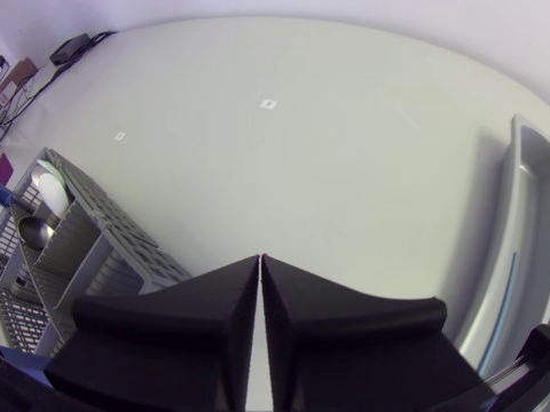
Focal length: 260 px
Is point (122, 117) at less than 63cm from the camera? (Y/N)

Y.

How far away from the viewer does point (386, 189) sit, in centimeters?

24.0

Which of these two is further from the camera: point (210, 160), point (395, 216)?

point (210, 160)

